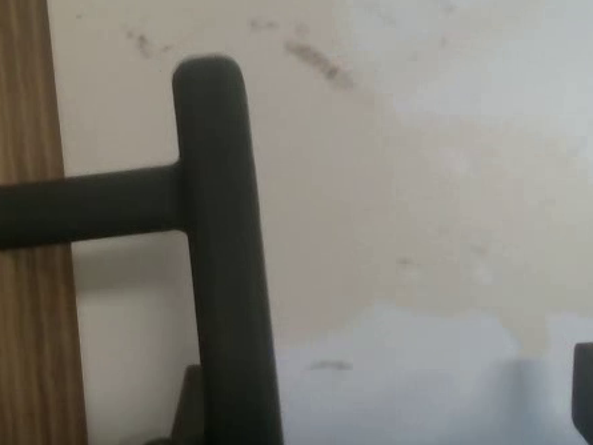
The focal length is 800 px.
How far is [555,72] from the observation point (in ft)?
0.757

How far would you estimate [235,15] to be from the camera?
0.776 feet

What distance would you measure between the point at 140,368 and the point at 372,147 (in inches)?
3.60

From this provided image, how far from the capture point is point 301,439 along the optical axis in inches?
8.82

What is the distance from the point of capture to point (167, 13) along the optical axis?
0.778 ft

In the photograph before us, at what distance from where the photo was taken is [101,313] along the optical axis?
230 mm

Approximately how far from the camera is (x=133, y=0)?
0.238m

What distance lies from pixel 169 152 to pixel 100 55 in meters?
0.036

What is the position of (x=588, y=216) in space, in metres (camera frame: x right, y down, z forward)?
(0.079, -0.002, 0.227)

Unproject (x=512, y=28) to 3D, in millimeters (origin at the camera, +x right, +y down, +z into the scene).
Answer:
(60, -54, 232)

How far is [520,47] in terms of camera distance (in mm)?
232

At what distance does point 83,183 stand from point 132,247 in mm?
73

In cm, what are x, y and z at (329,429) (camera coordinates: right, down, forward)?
(0.9, 5.8, 22.4)

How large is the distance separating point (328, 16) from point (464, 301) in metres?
0.090

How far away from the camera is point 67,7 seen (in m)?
0.239

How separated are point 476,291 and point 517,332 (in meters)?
0.015

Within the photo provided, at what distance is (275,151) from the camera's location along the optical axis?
0.232 metres

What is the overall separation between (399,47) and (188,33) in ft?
0.200
